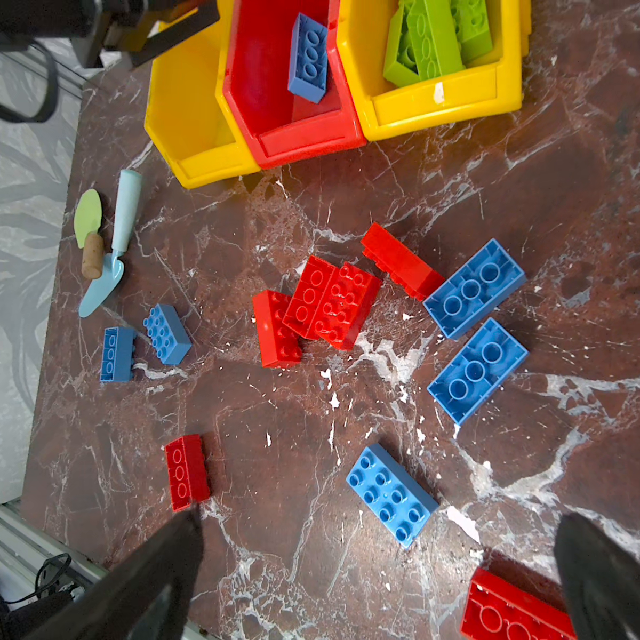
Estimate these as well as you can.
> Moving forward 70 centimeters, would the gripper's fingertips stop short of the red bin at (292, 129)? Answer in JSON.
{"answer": false}
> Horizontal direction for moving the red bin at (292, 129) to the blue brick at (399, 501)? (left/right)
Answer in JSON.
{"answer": "right"}
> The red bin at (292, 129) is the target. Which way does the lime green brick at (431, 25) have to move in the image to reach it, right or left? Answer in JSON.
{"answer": "left"}
